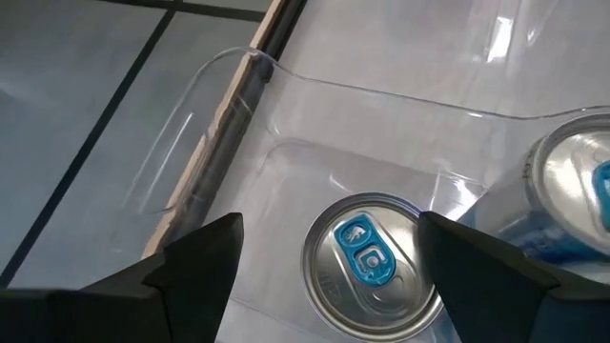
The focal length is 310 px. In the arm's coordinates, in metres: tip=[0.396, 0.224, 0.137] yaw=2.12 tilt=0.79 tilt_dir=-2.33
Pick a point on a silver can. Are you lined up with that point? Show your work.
Silver can: pixel (543, 209)
Spot straight below the gripper: (344, 238)
Gap right in the picture ≈ 0.069 m
Gap up in the picture ≈ 0.004 m
Picture right, in the arm's axes = (cos(yaw), sin(yaw)) = (cos(2.12), sin(2.12)) = (-0.522, 0.853)
Picture up, in the arm's axes = (-sin(yaw), cos(yaw)) = (-0.853, -0.522)
Move = gap right × picture right + gap up × picture up = 0.069 × (-0.522, 0.853) + 0.004 × (-0.853, -0.522) = (-0.039, 0.057) m
Goal = tip + move = (0.396, 0.224) + (-0.039, 0.057) = (0.357, 0.281) m
Length of the move = √((-0.039)² + 0.057²) = 0.069 m
Lined up (within 0.02 m)? 0.069 ≥ 0.02, so no
